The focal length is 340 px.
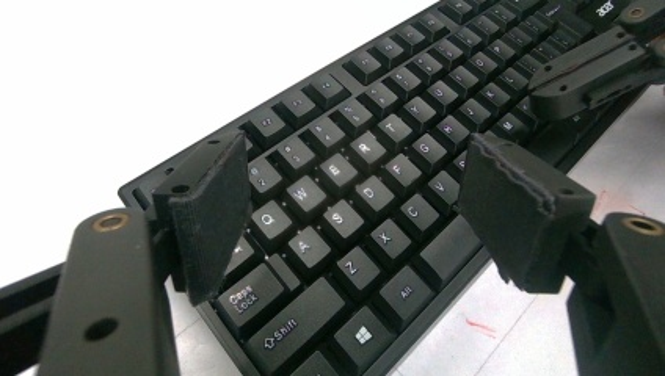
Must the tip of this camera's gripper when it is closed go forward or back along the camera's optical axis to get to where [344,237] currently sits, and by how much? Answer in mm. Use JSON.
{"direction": "forward", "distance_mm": 32}

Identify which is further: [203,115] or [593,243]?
[203,115]

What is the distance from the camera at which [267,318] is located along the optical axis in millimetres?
128

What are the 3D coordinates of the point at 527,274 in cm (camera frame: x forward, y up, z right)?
(7.9, -2.0, 4.5)

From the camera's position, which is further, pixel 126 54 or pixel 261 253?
pixel 126 54

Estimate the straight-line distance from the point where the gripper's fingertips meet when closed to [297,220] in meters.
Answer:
0.047

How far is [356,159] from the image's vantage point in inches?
6.30

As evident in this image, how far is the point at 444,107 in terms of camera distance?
178 mm

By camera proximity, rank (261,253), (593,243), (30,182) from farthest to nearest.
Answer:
1. (30,182)
2. (261,253)
3. (593,243)

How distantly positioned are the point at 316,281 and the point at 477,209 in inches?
2.59

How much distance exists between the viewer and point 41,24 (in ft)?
0.679

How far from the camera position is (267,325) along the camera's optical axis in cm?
12.3

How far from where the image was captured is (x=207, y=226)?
0.270 feet

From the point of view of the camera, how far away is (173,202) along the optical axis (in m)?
0.073

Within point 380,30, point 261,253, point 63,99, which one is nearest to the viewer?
point 261,253

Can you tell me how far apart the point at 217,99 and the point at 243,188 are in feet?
0.338

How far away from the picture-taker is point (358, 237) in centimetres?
14.5

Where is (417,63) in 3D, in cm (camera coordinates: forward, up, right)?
(18.9, 7.0, 4.7)

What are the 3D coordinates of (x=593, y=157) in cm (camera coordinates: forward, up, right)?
(19.7, 1.8, 15.2)

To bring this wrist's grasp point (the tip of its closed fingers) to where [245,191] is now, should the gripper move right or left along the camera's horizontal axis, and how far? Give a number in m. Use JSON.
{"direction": "left", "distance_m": 0.033}

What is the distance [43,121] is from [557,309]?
26.9 cm

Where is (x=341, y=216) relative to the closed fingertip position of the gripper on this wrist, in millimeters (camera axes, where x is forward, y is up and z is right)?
(36, -17, -1)

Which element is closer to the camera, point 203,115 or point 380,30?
point 203,115

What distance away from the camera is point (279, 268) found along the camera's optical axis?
13.4 cm

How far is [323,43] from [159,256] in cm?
18.9
